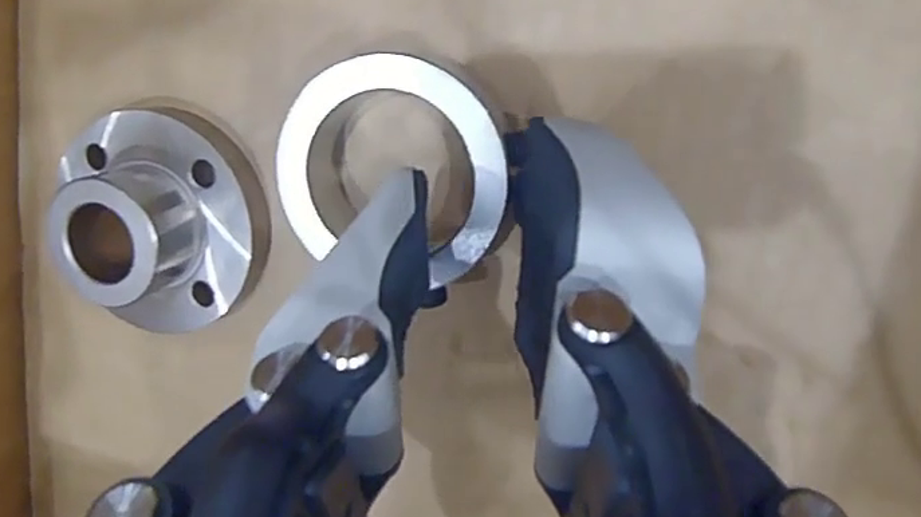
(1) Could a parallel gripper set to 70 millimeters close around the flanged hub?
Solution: Yes
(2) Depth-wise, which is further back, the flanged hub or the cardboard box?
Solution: The flanged hub
